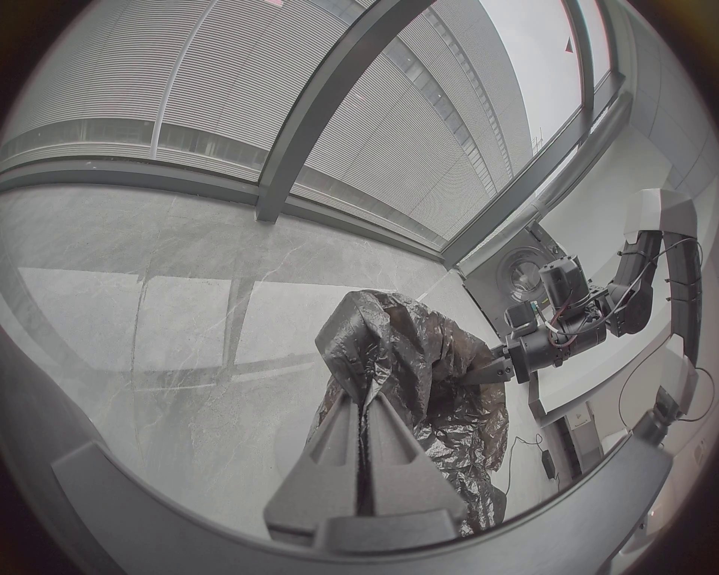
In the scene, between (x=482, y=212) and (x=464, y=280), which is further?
(x=464, y=280)

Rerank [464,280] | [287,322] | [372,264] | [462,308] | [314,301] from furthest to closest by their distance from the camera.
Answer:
[464,280] → [462,308] → [372,264] → [314,301] → [287,322]

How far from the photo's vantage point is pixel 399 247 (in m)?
1.177

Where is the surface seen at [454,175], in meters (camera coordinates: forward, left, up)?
(0.918, -0.518, 0.621)

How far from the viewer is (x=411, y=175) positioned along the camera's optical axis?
2.719ft

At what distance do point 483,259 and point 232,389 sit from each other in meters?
1.950

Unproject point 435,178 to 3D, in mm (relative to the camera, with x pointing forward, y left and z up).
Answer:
(893, -387, 567)

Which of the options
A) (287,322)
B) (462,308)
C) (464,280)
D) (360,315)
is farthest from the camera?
(464,280)

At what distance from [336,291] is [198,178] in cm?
57.7

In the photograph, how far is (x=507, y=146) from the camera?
835mm

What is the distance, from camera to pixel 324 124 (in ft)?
1.353

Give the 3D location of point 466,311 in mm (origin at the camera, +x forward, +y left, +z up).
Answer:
(1262, -744, -165)

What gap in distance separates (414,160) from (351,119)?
0.356m

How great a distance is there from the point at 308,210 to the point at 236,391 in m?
0.650

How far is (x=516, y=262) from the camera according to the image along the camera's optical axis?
1.305 meters

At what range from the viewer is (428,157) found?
0.760m

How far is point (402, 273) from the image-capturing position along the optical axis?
3.153ft

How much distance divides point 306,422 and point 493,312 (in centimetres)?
166.0

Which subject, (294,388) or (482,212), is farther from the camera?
(482,212)

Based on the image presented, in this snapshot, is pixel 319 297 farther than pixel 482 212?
No

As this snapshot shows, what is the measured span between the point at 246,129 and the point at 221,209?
10.46 inches

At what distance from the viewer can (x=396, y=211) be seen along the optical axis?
1014mm

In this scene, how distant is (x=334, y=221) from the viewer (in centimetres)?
81.0
